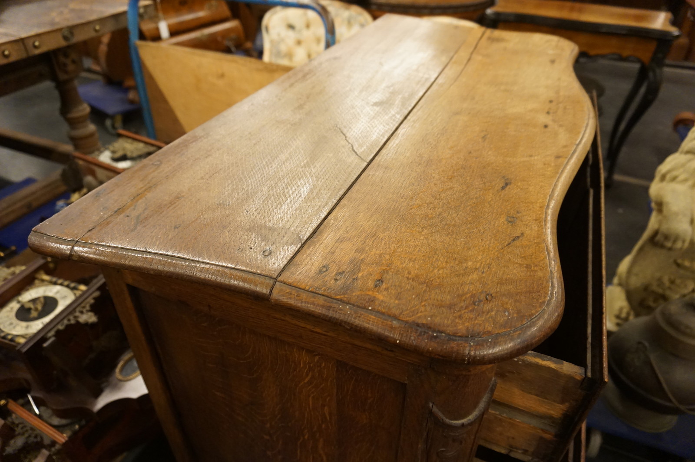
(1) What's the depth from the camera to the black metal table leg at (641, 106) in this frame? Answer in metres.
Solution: About 2.01 meters
